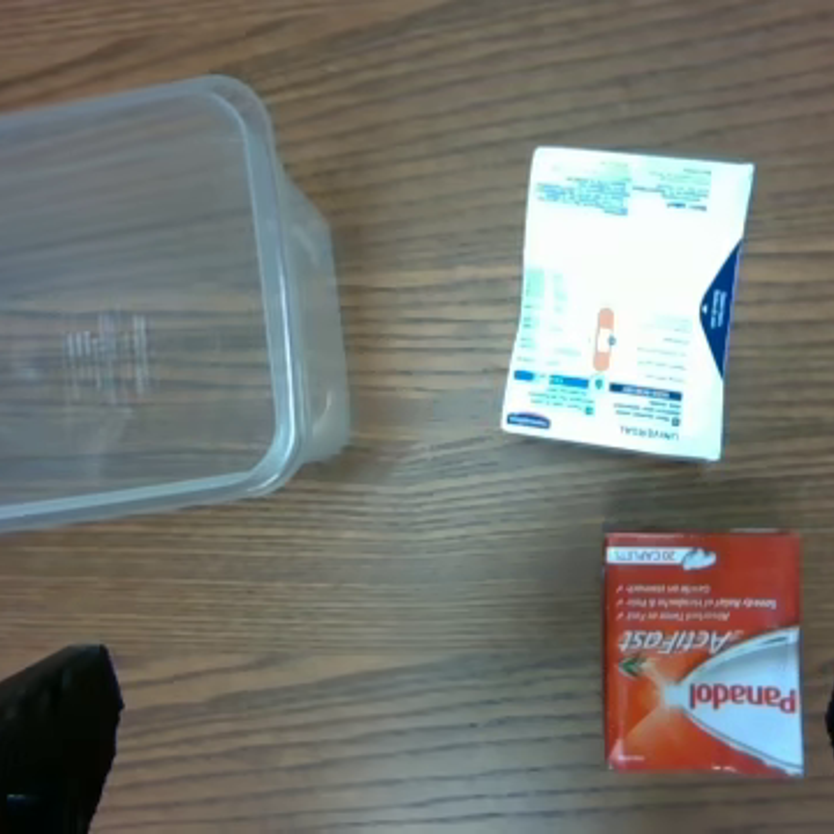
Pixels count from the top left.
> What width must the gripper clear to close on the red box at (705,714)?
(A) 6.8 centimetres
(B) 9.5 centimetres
A
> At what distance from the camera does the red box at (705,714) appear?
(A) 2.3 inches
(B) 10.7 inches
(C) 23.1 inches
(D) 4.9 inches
B
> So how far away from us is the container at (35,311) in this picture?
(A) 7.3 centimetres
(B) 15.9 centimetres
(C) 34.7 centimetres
C
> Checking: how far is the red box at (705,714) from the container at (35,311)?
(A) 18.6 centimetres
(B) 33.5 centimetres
B
